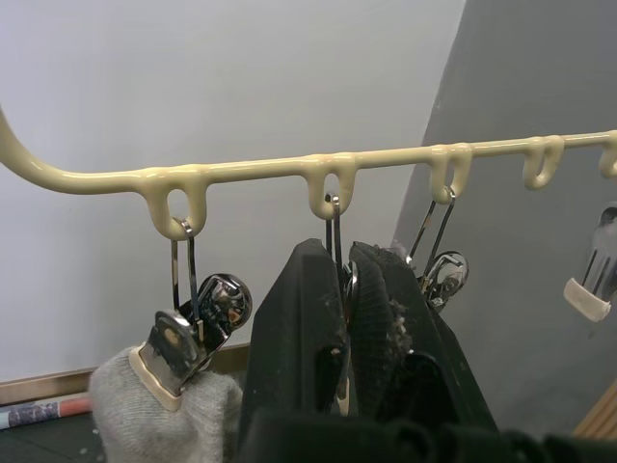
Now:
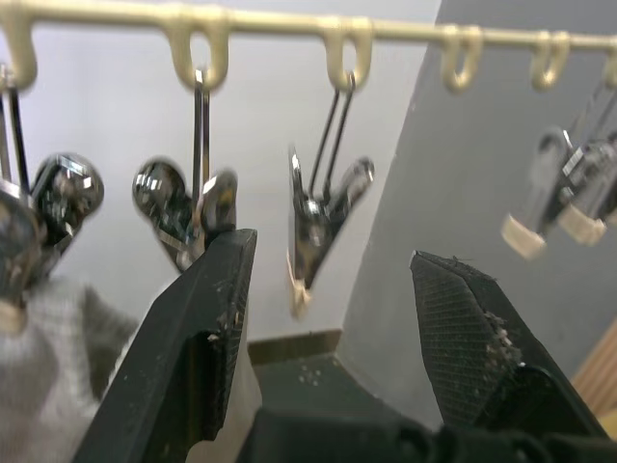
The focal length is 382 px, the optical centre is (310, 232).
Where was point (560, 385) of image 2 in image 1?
on the gripper
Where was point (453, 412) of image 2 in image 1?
on the gripper
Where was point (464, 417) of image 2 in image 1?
on the gripper
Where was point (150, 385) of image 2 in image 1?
on the gripper
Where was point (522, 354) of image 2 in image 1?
on the gripper
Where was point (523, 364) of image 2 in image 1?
on the gripper
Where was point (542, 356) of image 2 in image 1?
on the gripper
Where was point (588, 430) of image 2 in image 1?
on the gripper
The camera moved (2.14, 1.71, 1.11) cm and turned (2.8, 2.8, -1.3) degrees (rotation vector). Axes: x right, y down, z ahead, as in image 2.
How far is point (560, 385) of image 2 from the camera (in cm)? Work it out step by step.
In image 1: it moves with the camera, so can't triangulate
Estimated depth ≈ 6.2 cm
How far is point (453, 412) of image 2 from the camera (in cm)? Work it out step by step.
In image 1: it moves with the camera, so can't triangulate
Estimated depth ≈ 7.5 cm
